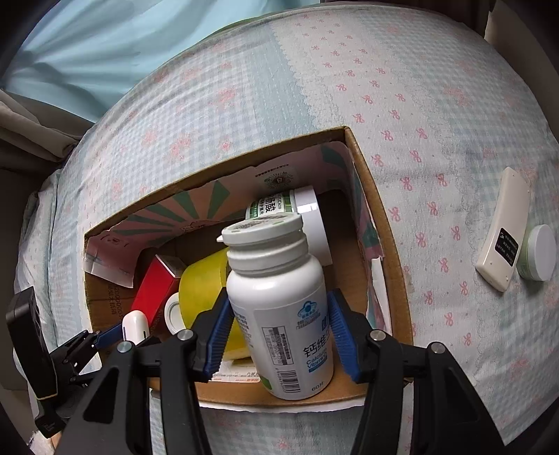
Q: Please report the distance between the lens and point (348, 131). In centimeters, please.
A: Somewhere near 11.9 centimeters.
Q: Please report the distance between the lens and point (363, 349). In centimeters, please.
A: Somewhere near 6.8 centimeters.
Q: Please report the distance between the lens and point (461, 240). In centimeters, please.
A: Somewhere near 17.3 centimeters.
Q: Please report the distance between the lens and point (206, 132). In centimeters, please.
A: Somewhere near 27.7 centimeters.
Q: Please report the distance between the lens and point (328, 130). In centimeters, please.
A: Somewhere near 12.1 centimeters.
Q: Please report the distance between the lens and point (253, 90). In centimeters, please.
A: Somewhere near 27.2 centimeters.
